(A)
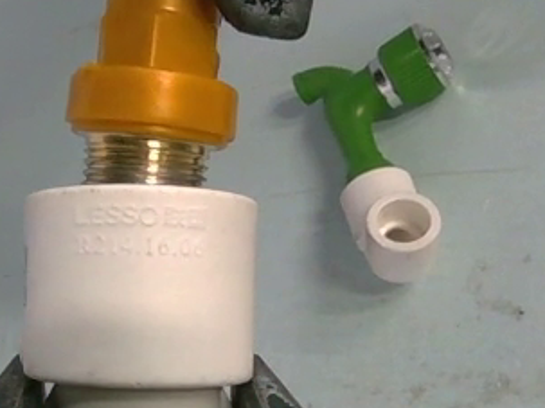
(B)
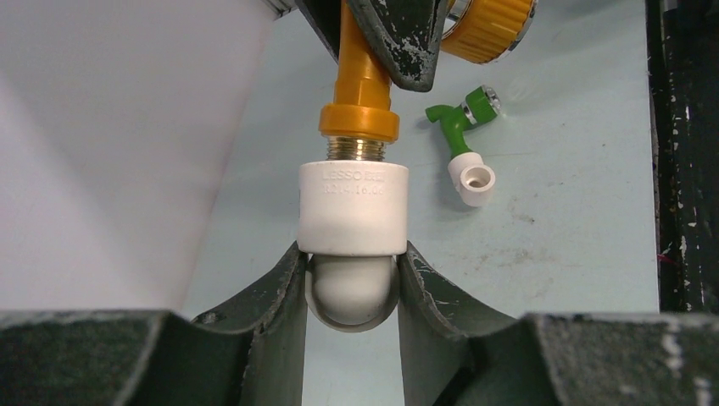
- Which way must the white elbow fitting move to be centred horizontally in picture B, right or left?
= left
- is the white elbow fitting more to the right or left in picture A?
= right
